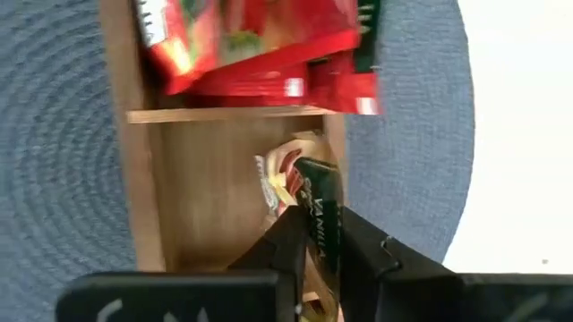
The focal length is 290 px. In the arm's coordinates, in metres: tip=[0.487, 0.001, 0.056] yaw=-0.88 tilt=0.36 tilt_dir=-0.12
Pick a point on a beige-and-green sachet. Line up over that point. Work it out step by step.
Beige-and-green sachet: pixel (320, 234)
Going straight down, the gripper lands at: (282, 185)
Gap right in the image: about -0.009 m, ignoring height (the point only appears right of the landing spot because of the viewpoint)
Gap up in the image: about 0.001 m
Image right, in the arm's axes = (cos(yaw), sin(yaw)) = (cos(-0.88), sin(-0.88)) = (0.637, -0.771)
Image up, in the arm's axes = (-sin(yaw), cos(yaw)) = (0.771, 0.637)
Move = gap right * image right + gap up * image up = -0.009 * (0.637, -0.771) + 0.001 * (0.771, 0.637) = (-0.005, 0.008) m
Goal = tip + move = (0.487, 0.001) + (-0.005, 0.008) = (0.482, 0.009) m
Distance to move = sqrt((-0.005)^2 + 0.008^2) = 0.009 m
Lined up before moving (within 0.02 m)? 0.009 < 0.02, so yes
